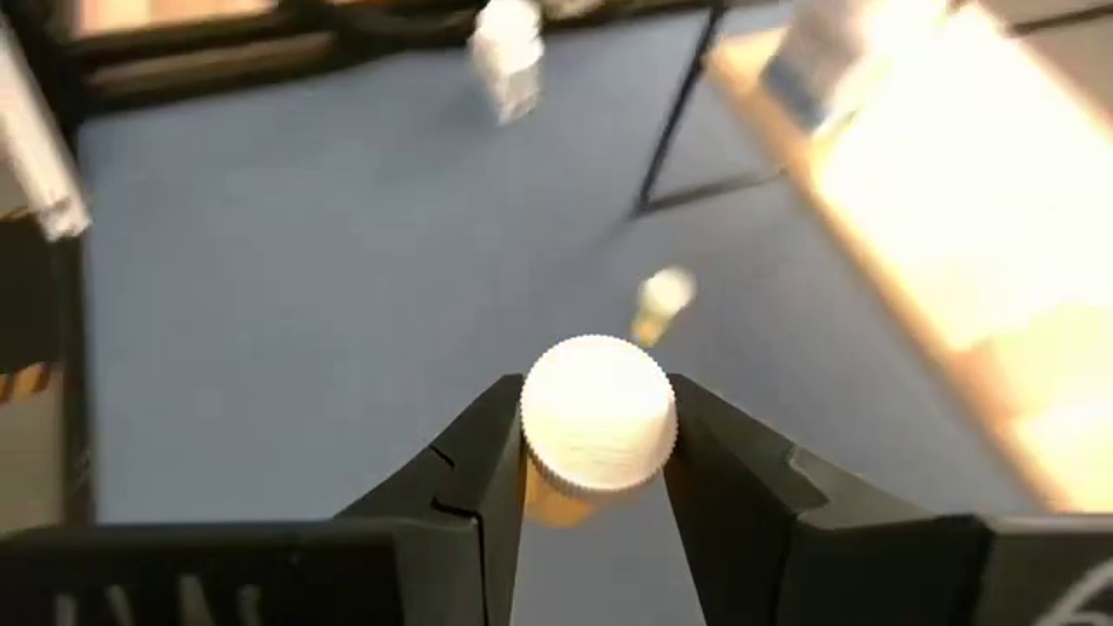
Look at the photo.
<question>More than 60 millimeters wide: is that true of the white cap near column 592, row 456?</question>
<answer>no</answer>
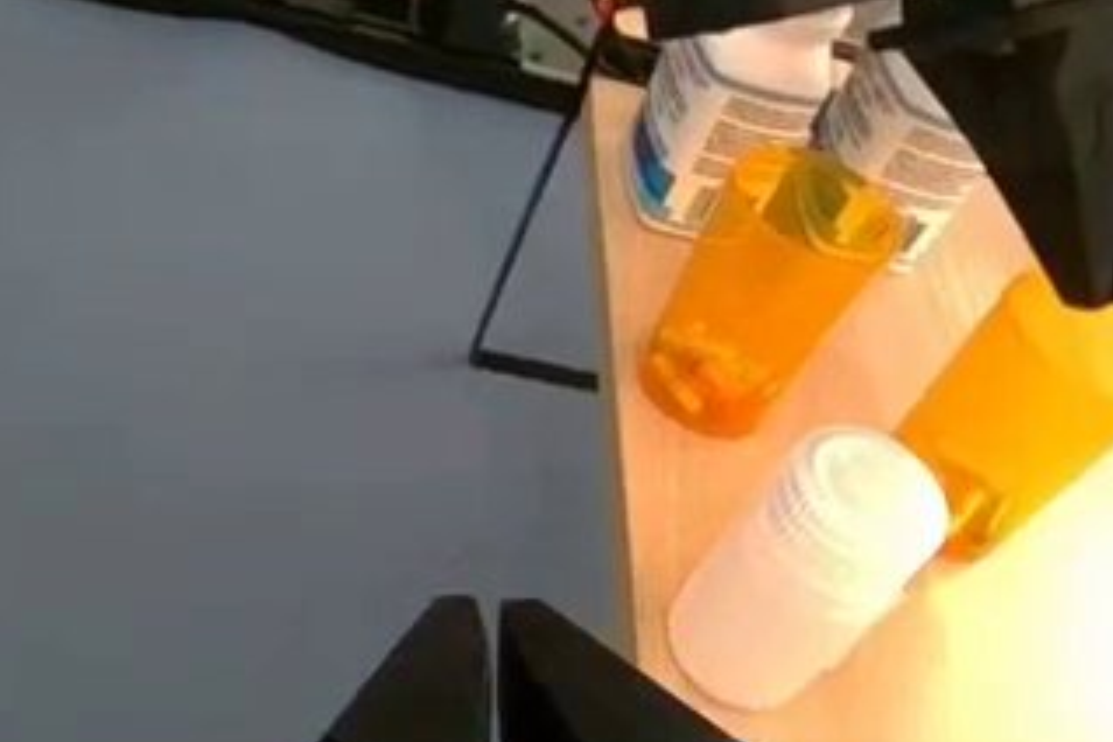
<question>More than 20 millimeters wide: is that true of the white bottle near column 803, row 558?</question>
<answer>yes</answer>
